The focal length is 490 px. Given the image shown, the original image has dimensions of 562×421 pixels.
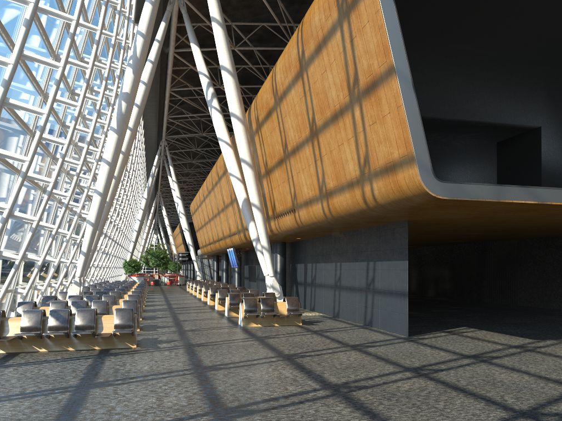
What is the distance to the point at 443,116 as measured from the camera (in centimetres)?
1595

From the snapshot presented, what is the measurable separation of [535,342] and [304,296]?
35.4 ft

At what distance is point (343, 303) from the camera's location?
54.8 ft

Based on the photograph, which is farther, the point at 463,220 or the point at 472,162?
the point at 472,162

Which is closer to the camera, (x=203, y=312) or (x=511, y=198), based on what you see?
(x=511, y=198)

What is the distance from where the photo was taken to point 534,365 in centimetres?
869

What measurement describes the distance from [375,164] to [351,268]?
21.6ft

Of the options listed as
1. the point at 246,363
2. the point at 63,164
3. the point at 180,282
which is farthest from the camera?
the point at 180,282

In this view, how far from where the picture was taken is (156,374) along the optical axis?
7886 mm

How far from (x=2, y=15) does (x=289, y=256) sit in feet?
52.1

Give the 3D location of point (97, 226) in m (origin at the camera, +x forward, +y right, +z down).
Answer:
(17.79, -6.68, 0.60)

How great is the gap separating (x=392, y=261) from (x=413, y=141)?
5.29 m

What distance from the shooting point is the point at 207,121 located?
174 ft

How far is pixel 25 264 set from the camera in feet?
53.1

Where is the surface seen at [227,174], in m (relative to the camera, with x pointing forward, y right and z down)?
(25.66, -2.77, -1.83)

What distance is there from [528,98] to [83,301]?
51.1 ft

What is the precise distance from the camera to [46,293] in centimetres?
2038

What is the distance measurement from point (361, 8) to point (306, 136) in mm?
4522

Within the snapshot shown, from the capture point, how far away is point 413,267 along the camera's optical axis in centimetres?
3259

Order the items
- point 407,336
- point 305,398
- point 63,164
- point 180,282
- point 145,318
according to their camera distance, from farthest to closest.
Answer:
point 180,282 > point 63,164 > point 145,318 > point 407,336 > point 305,398

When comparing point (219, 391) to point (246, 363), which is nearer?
point (219, 391)

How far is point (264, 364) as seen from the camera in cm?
877

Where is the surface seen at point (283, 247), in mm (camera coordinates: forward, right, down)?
(23087, 119, 1776)
